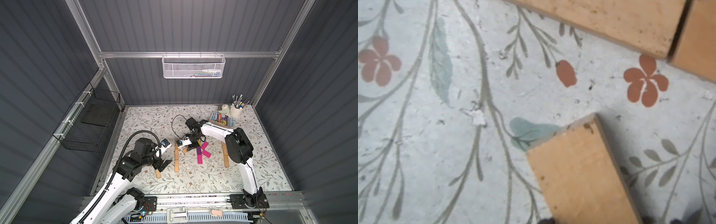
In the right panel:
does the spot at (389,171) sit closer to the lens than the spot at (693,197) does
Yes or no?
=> no
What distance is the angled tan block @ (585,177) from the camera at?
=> 3.7 inches
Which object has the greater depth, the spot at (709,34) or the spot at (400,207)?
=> the spot at (400,207)
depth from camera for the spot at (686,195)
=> 3.9 inches
